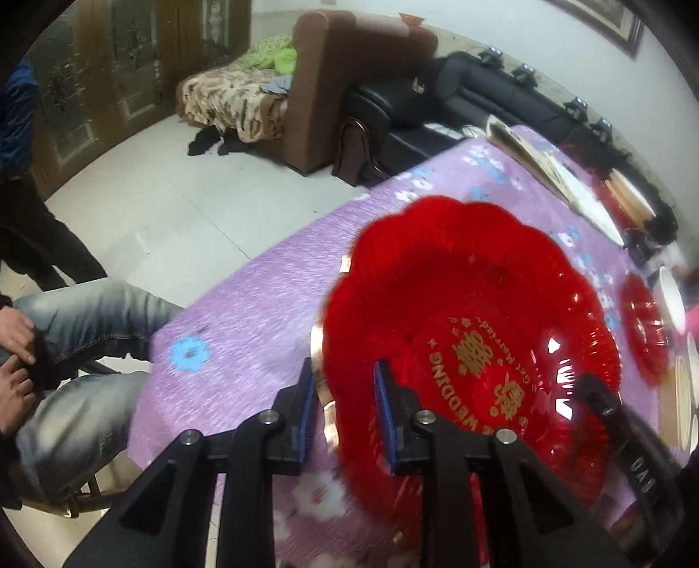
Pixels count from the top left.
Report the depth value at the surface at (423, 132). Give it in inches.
From where the picture was taken, the surface at (423, 132) is about 43 in away.
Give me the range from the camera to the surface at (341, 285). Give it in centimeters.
From the viewpoint of this photo, the surface at (341, 285) is 12 cm away.
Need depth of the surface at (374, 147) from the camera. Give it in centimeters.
The distance between the lens and the surface at (374, 147) is 115 cm.
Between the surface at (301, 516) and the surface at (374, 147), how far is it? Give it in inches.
The surface at (374, 147) and the surface at (301, 516) sit about 53 in from each other.
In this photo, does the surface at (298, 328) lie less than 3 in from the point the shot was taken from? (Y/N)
N.
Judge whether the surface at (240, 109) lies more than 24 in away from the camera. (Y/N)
Y.
